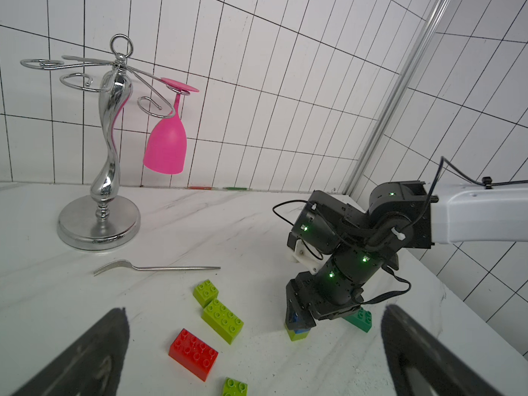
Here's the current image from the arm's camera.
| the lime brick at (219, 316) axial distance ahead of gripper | 20.5 cm |
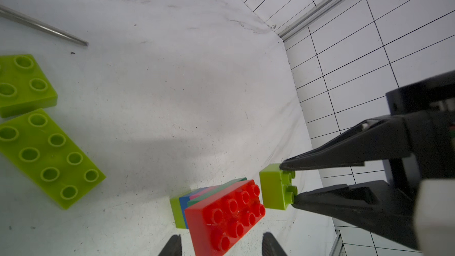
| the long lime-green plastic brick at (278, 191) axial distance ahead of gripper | 4.8 cm |
